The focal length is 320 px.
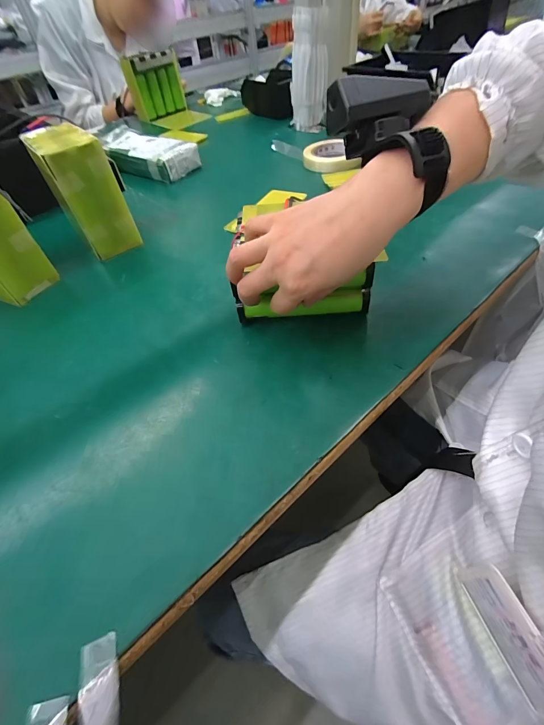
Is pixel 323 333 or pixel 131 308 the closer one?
pixel 323 333

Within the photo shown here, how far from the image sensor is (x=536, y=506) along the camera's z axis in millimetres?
210

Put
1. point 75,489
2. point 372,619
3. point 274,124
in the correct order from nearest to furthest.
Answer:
point 372,619
point 75,489
point 274,124

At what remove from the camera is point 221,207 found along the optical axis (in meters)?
0.585

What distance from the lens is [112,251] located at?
487 mm

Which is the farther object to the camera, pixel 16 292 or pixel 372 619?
pixel 16 292

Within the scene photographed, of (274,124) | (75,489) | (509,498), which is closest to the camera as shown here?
(509,498)

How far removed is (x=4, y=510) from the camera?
1.116 ft

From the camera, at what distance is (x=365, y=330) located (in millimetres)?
345

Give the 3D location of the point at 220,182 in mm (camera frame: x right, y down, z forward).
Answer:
(-108, -377, 680)

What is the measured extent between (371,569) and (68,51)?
1512mm

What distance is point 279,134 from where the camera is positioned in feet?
2.561

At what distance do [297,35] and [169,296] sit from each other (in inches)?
25.60

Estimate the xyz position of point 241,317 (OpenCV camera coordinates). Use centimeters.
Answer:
(-3.4, -5.1, 36.4)

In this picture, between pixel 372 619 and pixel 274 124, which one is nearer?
pixel 372 619

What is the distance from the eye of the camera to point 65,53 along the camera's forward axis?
98.3 centimetres

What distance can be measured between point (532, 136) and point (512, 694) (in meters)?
0.449

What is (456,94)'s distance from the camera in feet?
0.785

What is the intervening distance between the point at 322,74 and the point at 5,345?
2.659ft

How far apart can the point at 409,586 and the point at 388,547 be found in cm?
3.6

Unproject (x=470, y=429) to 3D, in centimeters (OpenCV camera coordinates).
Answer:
(22.9, 7.7, 37.5)

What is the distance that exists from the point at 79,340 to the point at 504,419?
46.4 centimetres

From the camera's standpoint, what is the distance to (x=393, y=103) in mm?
228
